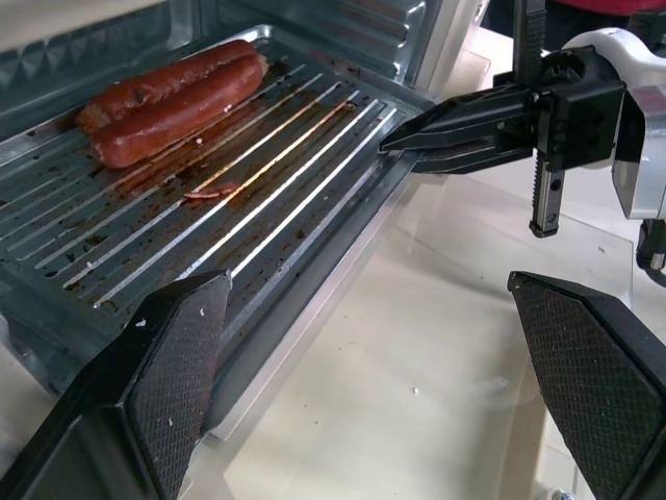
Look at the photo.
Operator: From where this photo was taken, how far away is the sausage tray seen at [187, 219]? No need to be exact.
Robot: It's roughly 18 cm from the lens.
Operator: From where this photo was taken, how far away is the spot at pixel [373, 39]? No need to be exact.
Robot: It's roughly 27 cm from the lens.
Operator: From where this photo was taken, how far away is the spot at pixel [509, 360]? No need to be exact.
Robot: It's roughly 24 cm from the lens.
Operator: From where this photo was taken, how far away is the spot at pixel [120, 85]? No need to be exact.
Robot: It's roughly 20 cm from the lens.
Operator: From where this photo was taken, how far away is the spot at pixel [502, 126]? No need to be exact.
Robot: It's roughly 18 cm from the lens.
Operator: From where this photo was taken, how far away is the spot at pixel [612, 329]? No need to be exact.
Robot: It's roughly 7 cm from the lens.
